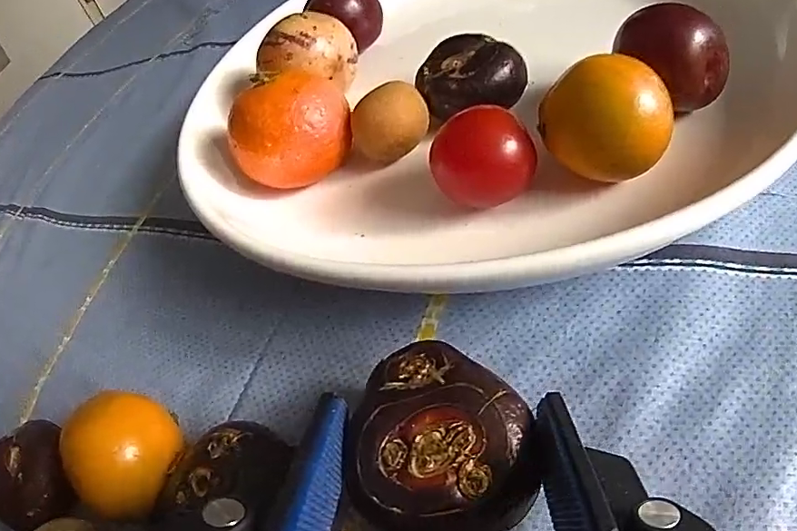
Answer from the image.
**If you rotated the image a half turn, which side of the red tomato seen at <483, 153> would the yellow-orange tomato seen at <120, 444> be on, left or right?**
Right

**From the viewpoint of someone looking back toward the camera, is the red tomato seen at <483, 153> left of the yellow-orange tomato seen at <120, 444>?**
Yes

